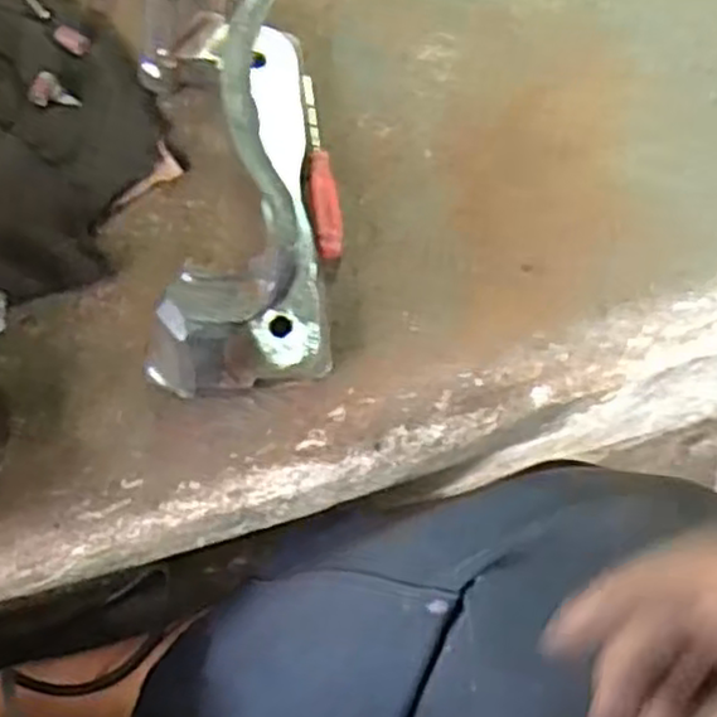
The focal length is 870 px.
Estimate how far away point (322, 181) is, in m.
0.39
